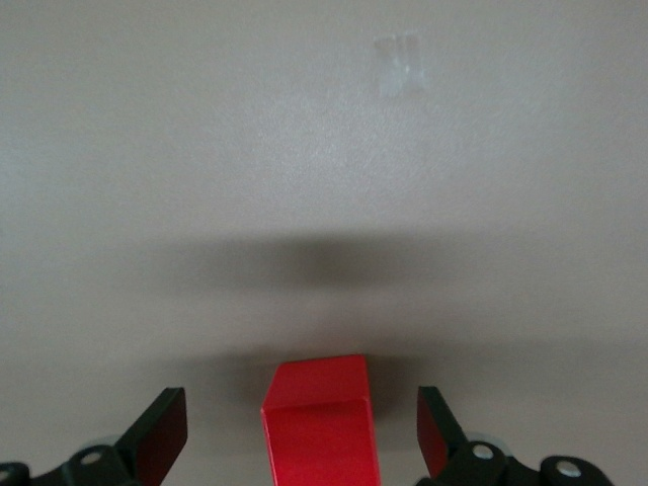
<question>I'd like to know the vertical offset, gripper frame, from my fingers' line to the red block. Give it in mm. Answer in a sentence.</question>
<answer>The red block is 13 millimetres down.</answer>
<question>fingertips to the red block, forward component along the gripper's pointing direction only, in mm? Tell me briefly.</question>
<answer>10 millimetres in the pointing direction.</answer>
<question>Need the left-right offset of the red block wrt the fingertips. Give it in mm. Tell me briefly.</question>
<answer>Around 6 millimetres right.</answer>
